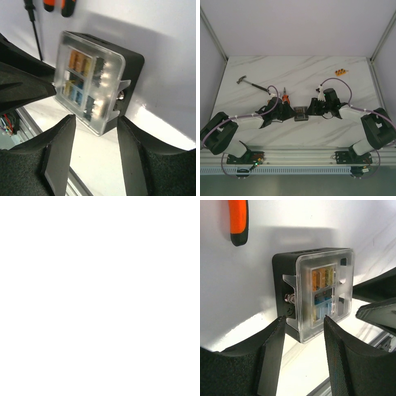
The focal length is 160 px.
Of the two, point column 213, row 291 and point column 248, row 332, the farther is point column 248, row 332.
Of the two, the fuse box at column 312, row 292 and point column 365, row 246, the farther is point column 365, row 246.
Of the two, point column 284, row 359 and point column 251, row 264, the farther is point column 284, row 359.
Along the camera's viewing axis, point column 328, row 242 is 19.7 centimetres out.
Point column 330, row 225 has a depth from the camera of 19.2 centimetres.
